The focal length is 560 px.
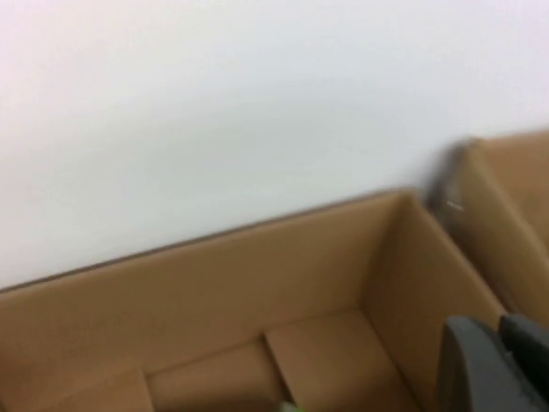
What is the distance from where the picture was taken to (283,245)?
15.36 inches

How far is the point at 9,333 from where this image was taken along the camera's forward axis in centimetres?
34.1

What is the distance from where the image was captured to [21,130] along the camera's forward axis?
280 millimetres

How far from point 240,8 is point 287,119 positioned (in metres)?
0.082

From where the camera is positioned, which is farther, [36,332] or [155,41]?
[36,332]

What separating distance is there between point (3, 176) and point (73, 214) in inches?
1.91

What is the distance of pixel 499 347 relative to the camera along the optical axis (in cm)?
9.5

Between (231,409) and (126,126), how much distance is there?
24.6cm

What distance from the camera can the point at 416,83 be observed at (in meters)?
0.355

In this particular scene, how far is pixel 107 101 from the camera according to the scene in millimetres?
285

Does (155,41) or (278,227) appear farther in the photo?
(278,227)

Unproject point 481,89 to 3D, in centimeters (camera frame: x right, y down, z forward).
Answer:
(13.8, -7.8, 38.2)

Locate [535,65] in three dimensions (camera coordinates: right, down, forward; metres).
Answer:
(0.174, -0.093, 0.383)

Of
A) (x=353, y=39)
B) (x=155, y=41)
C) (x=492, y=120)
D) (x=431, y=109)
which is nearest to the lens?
(x=155, y=41)

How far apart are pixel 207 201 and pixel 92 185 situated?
7.5 cm

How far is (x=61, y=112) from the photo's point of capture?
28.0cm

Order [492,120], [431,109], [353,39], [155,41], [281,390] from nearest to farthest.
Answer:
[155,41] < [353,39] < [431,109] < [492,120] < [281,390]

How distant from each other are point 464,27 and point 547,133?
5.16 inches

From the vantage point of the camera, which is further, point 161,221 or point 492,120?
point 492,120

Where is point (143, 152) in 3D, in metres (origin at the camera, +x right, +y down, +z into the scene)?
(-0.074, -0.030, 0.318)

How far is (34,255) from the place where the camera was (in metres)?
0.346

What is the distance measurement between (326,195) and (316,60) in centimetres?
12.0

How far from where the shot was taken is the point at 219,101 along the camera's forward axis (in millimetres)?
310
